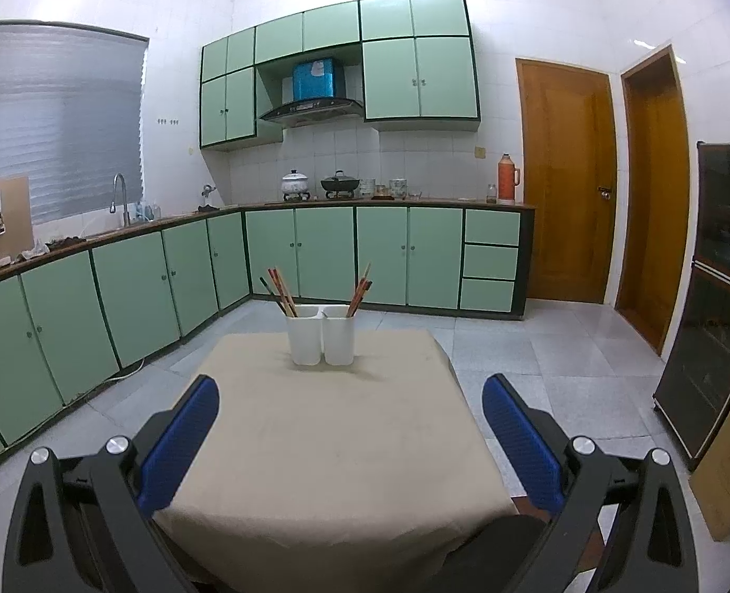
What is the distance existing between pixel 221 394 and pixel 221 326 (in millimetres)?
1682

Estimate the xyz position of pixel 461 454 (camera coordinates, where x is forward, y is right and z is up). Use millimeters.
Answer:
(453, 155, -252)

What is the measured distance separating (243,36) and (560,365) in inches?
133.38

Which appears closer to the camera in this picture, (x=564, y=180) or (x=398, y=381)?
(x=398, y=381)

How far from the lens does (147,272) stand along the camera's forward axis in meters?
1.535

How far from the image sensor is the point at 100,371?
124.5 cm

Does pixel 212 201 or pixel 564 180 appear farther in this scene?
pixel 212 201

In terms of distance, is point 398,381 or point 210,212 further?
point 210,212

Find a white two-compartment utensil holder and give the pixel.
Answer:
(322,336)

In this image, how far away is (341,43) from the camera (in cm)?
182.0

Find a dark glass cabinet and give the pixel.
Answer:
[717,303]

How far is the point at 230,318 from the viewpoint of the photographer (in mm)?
2247

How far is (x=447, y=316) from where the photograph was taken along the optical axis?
87.65 inches

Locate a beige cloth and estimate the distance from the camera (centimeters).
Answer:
(329, 434), 50.9 centimeters

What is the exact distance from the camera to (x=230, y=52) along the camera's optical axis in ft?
6.649

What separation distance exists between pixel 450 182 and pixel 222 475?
2499mm

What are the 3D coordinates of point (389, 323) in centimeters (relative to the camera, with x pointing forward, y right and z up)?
(214.4, 16.6, -18.0)

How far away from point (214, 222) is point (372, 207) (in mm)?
1136

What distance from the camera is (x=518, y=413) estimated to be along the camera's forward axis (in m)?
0.097

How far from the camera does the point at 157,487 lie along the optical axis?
6.6 cm
